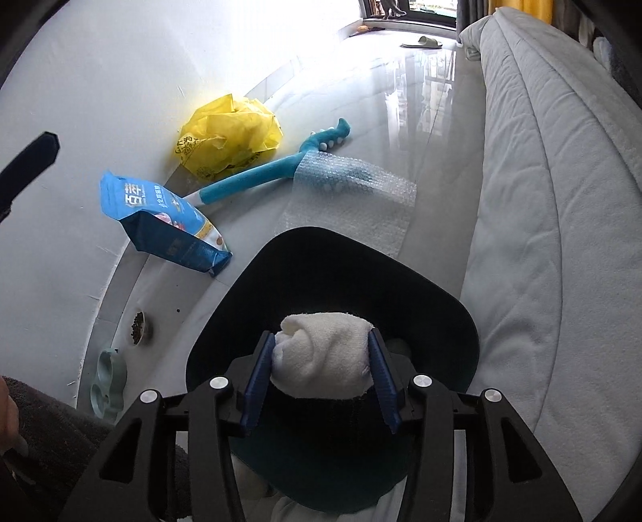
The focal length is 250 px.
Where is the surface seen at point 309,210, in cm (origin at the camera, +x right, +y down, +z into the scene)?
(-2.6, -14.5, 58.2)

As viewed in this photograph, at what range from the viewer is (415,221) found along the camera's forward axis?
0.510 meters

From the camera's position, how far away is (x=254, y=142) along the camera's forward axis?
0.624 m

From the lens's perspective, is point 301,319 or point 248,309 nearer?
point 301,319

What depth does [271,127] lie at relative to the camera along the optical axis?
2.102 feet

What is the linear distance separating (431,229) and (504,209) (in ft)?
1.089

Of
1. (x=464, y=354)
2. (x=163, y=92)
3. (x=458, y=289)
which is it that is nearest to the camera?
(x=464, y=354)

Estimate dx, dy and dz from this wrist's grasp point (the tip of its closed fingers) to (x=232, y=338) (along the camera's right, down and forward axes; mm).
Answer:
(-92, 34, 108)

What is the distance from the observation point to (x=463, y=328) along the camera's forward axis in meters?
0.164

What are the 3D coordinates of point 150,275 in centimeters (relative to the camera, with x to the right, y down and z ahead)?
(-54.9, 1.4, 65.7)

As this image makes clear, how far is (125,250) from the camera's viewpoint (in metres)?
0.612

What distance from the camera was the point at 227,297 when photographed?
0.729 ft

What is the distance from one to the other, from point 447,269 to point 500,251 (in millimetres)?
310

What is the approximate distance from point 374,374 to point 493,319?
0.357 ft

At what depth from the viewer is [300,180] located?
22.87 inches

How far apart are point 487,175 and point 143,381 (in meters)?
0.911

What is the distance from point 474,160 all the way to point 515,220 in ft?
1.788

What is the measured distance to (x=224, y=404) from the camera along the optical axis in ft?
0.215

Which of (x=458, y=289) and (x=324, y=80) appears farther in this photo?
(x=324, y=80)

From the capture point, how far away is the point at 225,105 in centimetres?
59.0

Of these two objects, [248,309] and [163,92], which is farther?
[163,92]

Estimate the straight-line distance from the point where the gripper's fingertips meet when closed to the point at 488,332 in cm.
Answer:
11.9

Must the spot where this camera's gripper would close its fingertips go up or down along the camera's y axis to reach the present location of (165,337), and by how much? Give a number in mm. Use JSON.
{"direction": "down", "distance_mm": 146}

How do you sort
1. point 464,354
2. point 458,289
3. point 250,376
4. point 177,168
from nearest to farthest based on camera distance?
1. point 250,376
2. point 464,354
3. point 458,289
4. point 177,168

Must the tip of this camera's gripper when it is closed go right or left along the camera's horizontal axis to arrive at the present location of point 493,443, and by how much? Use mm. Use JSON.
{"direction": "right", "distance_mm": 46}

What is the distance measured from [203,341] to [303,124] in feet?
2.509

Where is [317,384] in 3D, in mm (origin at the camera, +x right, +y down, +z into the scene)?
(-2, 49, 98)
